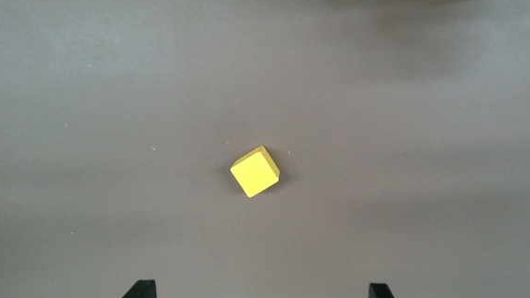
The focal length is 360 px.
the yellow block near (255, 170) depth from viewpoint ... 0.485 meters
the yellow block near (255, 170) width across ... 0.055 meters
